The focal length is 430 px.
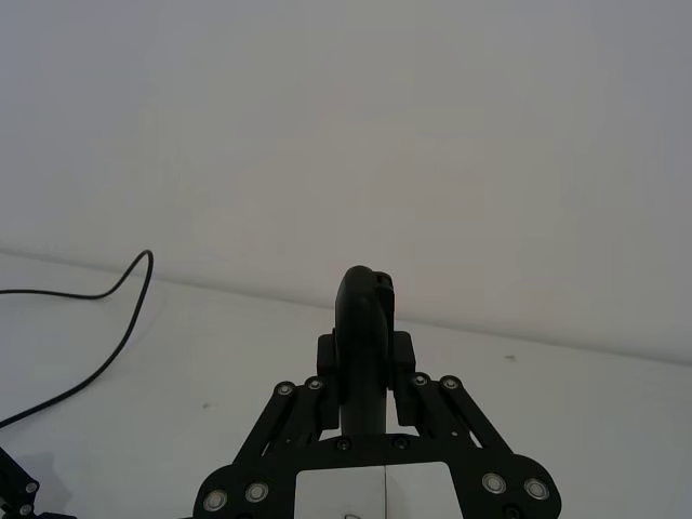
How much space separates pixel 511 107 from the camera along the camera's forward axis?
381mm

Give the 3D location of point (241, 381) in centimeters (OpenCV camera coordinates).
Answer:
(-9.3, 10.6, 36.8)

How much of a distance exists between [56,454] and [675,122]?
21.68 inches

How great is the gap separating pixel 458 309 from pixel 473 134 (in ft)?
0.623

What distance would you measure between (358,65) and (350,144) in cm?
7.4

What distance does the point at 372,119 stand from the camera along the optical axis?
0.414 metres

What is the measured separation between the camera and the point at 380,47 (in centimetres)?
38.5

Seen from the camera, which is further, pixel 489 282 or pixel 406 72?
pixel 489 282

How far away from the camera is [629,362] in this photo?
0.409m

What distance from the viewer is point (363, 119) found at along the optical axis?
0.416m

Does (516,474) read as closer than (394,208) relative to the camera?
Yes

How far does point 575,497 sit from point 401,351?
0.730ft

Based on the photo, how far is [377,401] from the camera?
6.11 inches

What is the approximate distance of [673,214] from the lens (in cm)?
38.7

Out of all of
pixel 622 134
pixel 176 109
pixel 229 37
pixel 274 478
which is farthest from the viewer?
pixel 176 109

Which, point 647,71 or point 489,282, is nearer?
point 647,71

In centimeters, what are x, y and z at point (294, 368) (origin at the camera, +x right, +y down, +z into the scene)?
(-4.9, 9.9, 38.6)

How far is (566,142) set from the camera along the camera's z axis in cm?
38.2

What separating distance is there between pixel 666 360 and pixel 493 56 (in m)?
0.358

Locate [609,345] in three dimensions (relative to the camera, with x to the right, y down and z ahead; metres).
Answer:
(0.278, 0.092, 0.449)

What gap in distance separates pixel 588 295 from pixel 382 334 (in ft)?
1.209

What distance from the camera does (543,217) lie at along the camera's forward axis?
1.358ft

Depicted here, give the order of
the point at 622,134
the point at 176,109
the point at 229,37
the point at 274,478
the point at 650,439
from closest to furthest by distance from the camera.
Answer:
1. the point at 274,478
2. the point at 650,439
3. the point at 622,134
4. the point at 229,37
5. the point at 176,109
